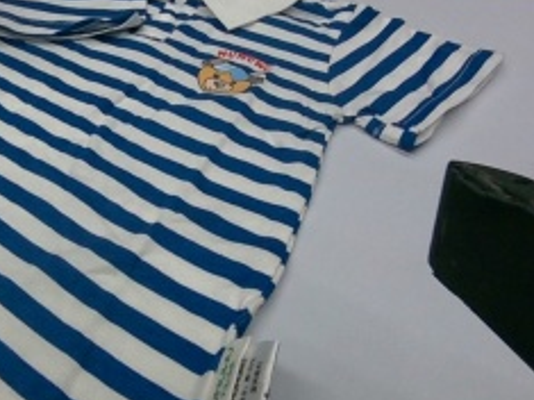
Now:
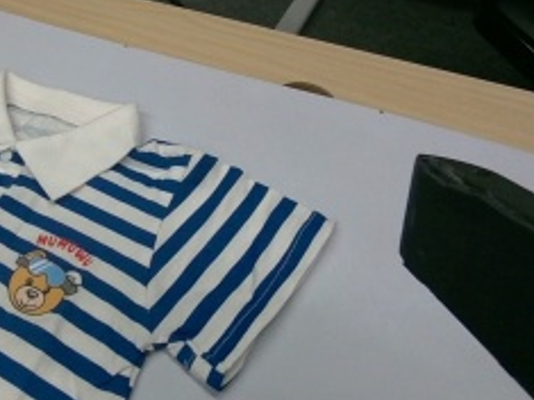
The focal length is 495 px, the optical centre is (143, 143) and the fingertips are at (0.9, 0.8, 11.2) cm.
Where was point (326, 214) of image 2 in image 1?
[492, 50]
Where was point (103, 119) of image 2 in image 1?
out of view
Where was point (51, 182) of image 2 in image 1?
[228, 15]
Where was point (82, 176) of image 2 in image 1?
[256, 14]
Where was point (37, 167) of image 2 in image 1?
[215, 4]
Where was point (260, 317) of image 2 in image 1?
[444, 103]
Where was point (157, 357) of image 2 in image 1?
[346, 129]
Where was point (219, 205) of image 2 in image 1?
[386, 41]
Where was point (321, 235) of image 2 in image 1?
[491, 62]
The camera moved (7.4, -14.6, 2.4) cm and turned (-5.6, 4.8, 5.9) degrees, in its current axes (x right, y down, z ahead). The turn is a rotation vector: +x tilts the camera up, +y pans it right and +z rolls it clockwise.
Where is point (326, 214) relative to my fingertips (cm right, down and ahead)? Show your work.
In image 1: (492, 50)
Lens distortion: small
With the camera's turn undone = (492, 50) rotated by (5.6, -4.8, -5.9) degrees = (428, -28)
Parallax in y = -28 - 214 = -242 px
Pixels from centre = -28 - 143 = -171 px
Depth = (focal length · move down - pixels from centre · move ahead) / parallax = (495 · (-14.6) - (-171) · 2.4) / (-242) = (-7227 - (-410.4)) / (-242) = -6816.6 / (-242) = 28.2 cm
Right of the camera = (x - centre x) · depth / focal length = (326 - 143) · 28.2 / 495 = 10.4 cm
Down from the camera = (y - centre y) · depth / focal length = (214 - 143) · 28.2 / 495 = 4.0 cm
Offset = (right, down, depth) - fingertips = (10.4, 4.0, 28.2) - (0.9, 0.8, 11.2) = (9.5, 3.2, 17.0) cm
Would closing now pinch that exact spot? no
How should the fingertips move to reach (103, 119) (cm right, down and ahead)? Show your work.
In image 1: out of view, so can't triangulate
Depth ≈ 32.7 cm
Right of the camera = (x - centre x) · depth / focal length = (103 - 143) · 32.7 / 495 = -2.6 cm
Down from the camera = (y - centre y) · depth / focal length = (119 - 143) · 32.7 / 495 = -1.6 cm
Offset = (right, down, depth) - fingertips = (-2.6, -1.6, 32.7) - (0.9, 0.8, 11.2) = (-3.5, -2.4, 21.5) cm
Would closing now pinch that exact spot? no
